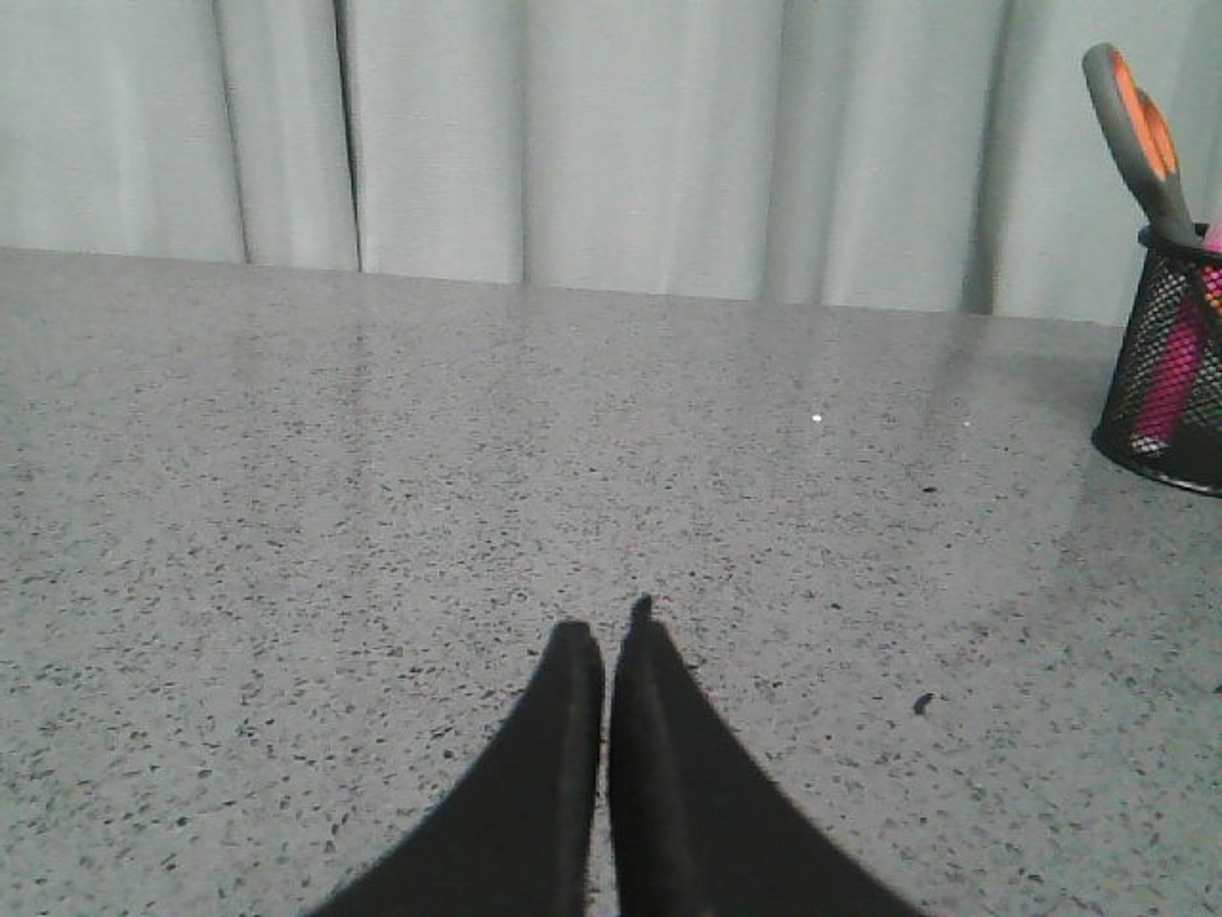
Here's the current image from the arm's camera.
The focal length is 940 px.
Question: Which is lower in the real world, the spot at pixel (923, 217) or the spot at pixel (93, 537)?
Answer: The spot at pixel (93, 537)

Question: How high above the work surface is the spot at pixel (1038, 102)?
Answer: About 13cm

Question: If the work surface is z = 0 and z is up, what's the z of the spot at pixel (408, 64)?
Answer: About 13cm

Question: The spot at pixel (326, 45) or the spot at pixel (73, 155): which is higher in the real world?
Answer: The spot at pixel (326, 45)

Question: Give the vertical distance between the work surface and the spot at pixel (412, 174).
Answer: About 7cm

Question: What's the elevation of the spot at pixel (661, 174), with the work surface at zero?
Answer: About 8cm

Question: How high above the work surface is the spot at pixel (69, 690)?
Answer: About 0cm

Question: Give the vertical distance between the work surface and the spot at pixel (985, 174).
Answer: About 9cm

